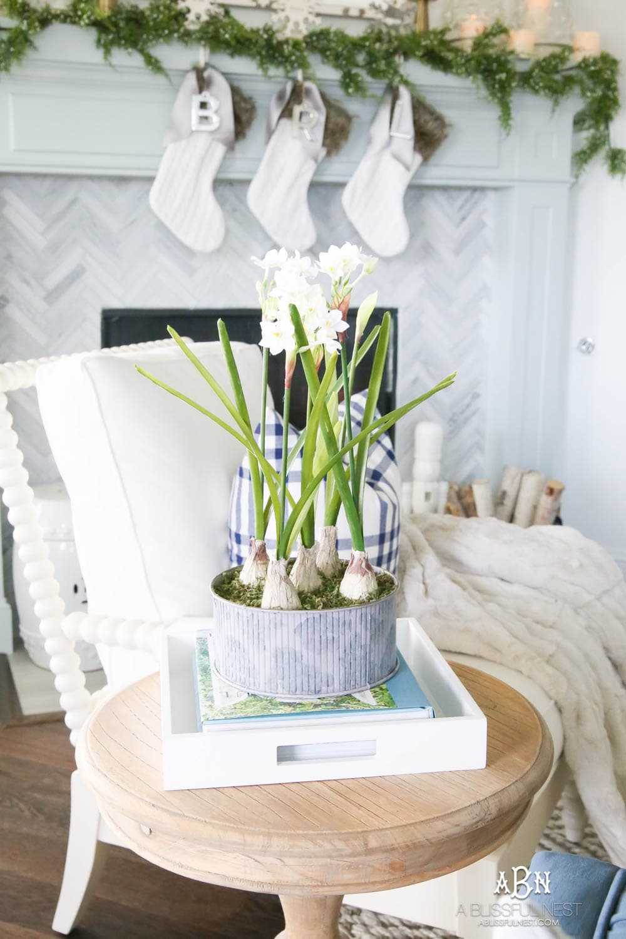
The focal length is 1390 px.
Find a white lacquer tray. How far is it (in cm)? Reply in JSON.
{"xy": [321, 732], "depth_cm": 173.9}
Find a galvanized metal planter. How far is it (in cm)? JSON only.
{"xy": [305, 647], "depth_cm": 178.5}
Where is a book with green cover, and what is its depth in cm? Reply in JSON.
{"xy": [274, 709], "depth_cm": 177.4}
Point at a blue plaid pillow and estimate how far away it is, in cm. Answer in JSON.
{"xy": [372, 496], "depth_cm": 250.3}
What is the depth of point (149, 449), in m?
2.418
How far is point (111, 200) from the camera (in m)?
4.254
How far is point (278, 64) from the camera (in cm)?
404.3
